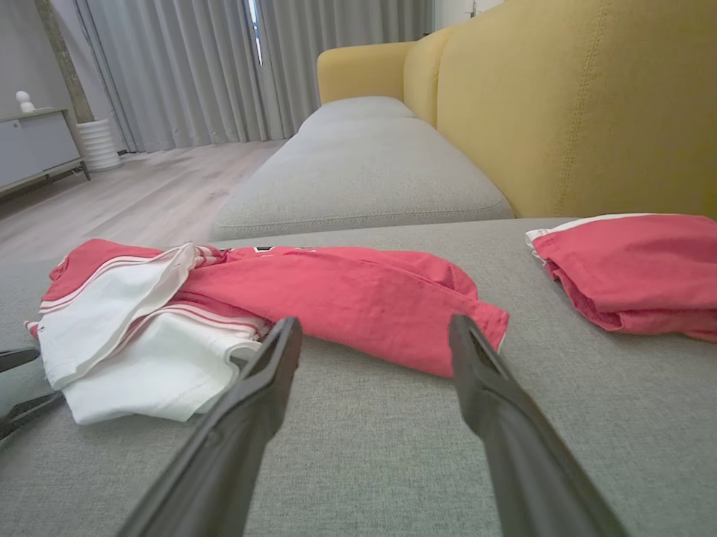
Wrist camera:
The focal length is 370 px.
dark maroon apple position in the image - Can't see any dark maroon apple.
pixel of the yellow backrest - (600, 97)
